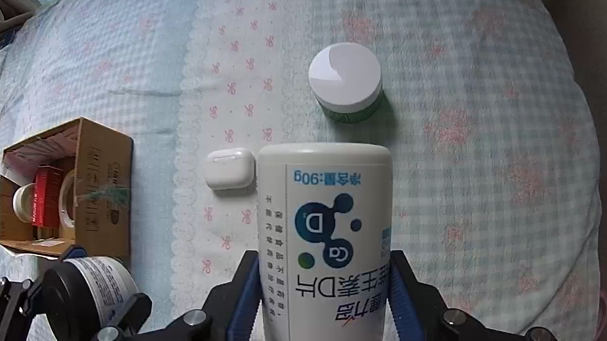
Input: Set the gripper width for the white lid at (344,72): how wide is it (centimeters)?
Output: About 6.7 cm.
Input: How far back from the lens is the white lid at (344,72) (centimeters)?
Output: The white lid at (344,72) sits about 26.5 cm away.
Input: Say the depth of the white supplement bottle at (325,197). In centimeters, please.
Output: Roughly 8.7 cm from the viewpoint.
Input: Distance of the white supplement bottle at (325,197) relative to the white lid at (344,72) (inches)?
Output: Estimated: 8.2 in.
